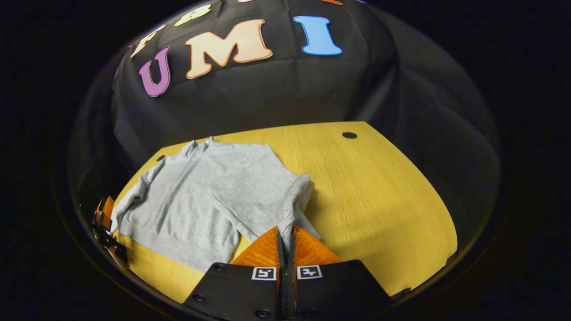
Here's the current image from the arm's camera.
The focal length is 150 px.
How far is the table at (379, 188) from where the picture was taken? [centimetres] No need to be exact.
28 cm
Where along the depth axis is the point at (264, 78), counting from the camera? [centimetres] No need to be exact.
49 cm
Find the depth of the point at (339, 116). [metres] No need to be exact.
0.61 m
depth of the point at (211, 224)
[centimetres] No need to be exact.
23 cm
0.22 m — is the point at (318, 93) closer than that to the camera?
no
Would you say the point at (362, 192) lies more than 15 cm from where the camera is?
yes
